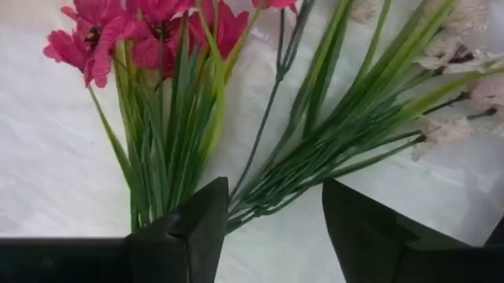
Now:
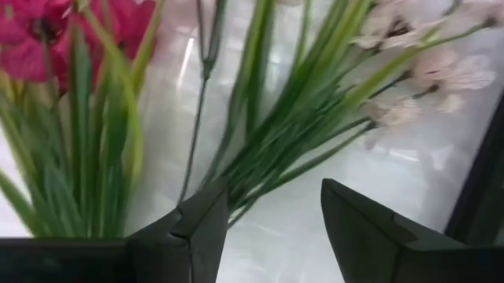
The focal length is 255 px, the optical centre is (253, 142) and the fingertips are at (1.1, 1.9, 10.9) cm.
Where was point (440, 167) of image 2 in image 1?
[486, 190]
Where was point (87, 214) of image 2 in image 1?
[170, 178]
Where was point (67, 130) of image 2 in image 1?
[166, 108]
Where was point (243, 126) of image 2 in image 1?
[303, 124]
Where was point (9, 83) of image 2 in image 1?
[133, 67]
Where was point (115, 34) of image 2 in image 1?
[218, 38]
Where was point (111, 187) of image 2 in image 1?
[190, 160]
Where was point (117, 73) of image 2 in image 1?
[214, 67]
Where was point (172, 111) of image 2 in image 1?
[247, 104]
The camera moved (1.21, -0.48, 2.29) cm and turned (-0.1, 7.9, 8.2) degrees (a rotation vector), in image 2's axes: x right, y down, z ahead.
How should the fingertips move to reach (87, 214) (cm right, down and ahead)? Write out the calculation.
Same point in image 1: (170, 178)
Lens distortion: small
Without the rotation = (170, 178) rotated by (0.1, -7.9, -8.2) degrees = (136, 194)
Parallax in x = 136 - 87 = 49 px
Pixels from centre = 136 - 253 = -117 px
Depth = (focal length * move right - pixels from centre * move ahead) / parallax = (255 * 1.21 - (-117) * 2.29) / 49 = (308.55 - (-267.93)) / 49 = 576.48 / 49 = 11.8 cm
Right of the camera = (x - centre x) * depth / focal length = (87 - 253) * 11.8 / 255 = -7.7 cm
Down from the camera = (y - centre y) * depth / focal length = (214 - 142) * 11.8 / 255 = 3.3 cm
From the fingertips = (right, down, depth) - fingertips = (-7.7, 3.3, 11.8) - (1.1, 1.9, 10.9) = (-8.8, 1.4, 0.9) cm
Between the fingers? no
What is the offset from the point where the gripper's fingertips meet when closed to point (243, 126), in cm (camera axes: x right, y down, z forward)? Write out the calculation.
Same point in image 1: (303, 124)
Lens distortion: small
Without the rotation = (303, 124) rotated by (0.1, -7.9, -8.2) degrees = (264, 120)
Parallax in x = 264 - 243 = 21 px
Pixels from centre = 264 - 253 = 11 px
Depth = (focal length * move right - pixels from centre * move ahead) / parallax = (255 * 1.21 - 11 * 2.29) / 21 = (308.55 - 25.19) / 21 = 283.36 / 21 = 13.5 cm
Right of the camera = (x - centre x) * depth / focal length = (243 - 253) * 13.5 / 255 = -0.5 cm
Down from the camera = (y - centre y) * depth / focal length = (126 - 142) * 13.5 / 255 = -0.8 cm
From the fingertips = (right, down, depth) - fingertips = (-0.5, -0.8, 13.5) - (1.1, 1.9, 10.9) = (-1.6, -2.7, 2.6) cm
Between the fingers? no
